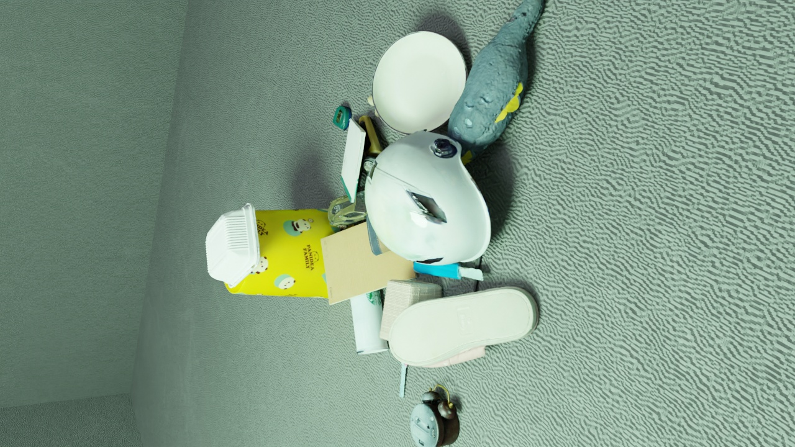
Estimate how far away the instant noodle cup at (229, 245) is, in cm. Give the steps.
Edges: (227, 212), (234, 287)
Real size across the line of sight ≈ 15.6 cm
Apparent size = √((234 - 227)² + (287 - 212)²) = 75 px
Focal length ≈ 570 px
Depth = focal length × real size / apparent size = 570 × 15.6 / 75 = 118.6 cm
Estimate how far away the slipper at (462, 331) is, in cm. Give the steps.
Edges: (389, 344), (536, 303)
Real size across the line of sight ≈ 25.2 cm
Apparent size = √((536 - 389)² + (344 - 303)²) = 153 px
Depth = focal length × real size / apparent size = 570 × 25.2 / 153 = 93.9 cm
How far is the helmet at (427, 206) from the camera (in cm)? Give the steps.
Edges: (427, 131), (427, 264)
Real size across the line of sight ≈ 22.3 cm
Apparent size = 264 - 131 = 133 px
Depth = focal length × real size / apparent size = 570 × 22.3 / 133 = 95.6 cm
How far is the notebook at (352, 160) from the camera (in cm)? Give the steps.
Edges: (360, 126), (349, 201)
Real size across the line of sight ≈ 16.7 cm
Apparent size = √((360 - 349)² + (201 - 126)²) = 76 px
Depth = focal length × real size / apparent size = 570 × 16.7 / 76 = 125.2 cm
